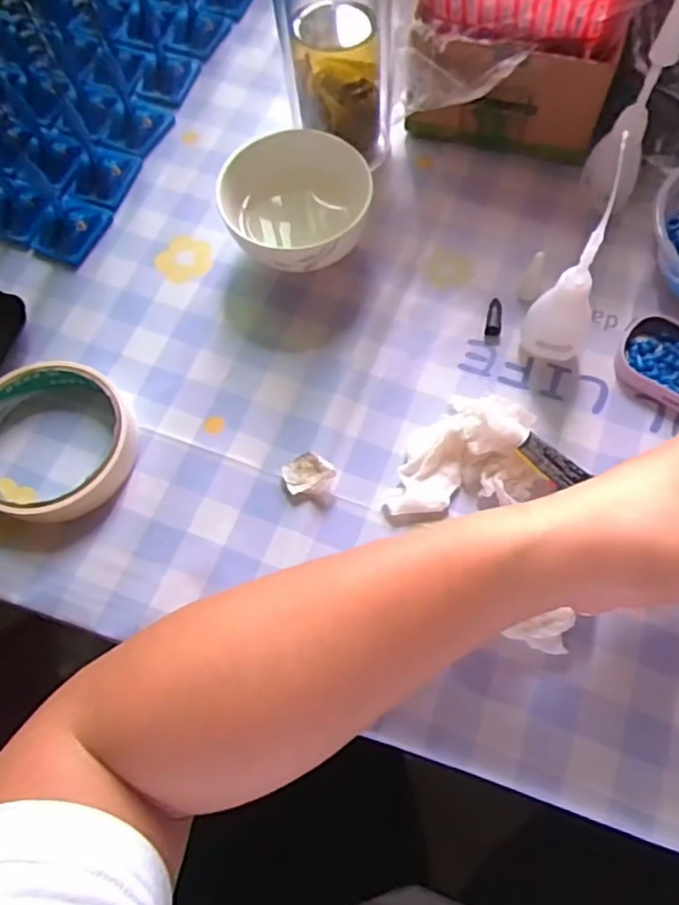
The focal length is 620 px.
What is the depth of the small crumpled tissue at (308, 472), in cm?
33.5
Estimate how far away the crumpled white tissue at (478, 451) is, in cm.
33.3
